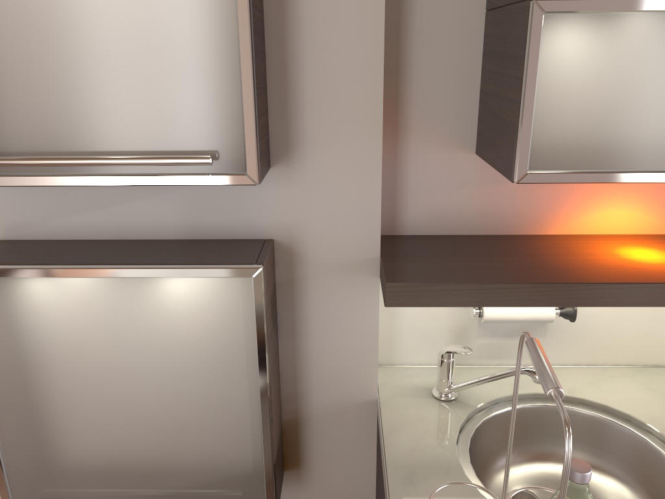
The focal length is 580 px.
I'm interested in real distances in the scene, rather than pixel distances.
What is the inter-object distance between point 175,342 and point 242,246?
0.23 m

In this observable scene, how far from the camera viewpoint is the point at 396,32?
122 cm

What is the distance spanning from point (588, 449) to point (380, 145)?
0.85 m

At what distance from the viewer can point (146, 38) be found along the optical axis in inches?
37.0

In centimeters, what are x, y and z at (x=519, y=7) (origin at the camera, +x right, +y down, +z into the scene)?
(32, -41, 97)

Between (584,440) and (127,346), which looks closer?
(127,346)

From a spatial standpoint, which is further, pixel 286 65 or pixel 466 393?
pixel 466 393

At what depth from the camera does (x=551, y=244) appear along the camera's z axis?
4.23ft

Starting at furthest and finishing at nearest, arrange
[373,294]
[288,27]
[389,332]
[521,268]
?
1. [389,332]
2. [373,294]
3. [521,268]
4. [288,27]

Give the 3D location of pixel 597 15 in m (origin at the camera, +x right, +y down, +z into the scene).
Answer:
(0.42, -0.37, 0.92)

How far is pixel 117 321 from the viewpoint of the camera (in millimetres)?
1109

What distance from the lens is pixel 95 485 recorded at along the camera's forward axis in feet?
4.06

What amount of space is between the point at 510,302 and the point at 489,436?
392mm

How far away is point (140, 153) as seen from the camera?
100cm

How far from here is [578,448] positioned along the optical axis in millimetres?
1331

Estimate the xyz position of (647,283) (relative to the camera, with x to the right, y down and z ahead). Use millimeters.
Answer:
(587, 64, 1074)

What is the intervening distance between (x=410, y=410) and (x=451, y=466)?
0.63ft

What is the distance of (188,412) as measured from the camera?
1.17m

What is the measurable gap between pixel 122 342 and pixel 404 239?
2.12ft

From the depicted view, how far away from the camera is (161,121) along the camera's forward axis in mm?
983

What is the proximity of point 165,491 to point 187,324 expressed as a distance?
16.0 inches

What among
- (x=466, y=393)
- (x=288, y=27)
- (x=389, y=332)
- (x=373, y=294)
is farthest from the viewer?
(x=389, y=332)

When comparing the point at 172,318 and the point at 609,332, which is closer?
the point at 172,318
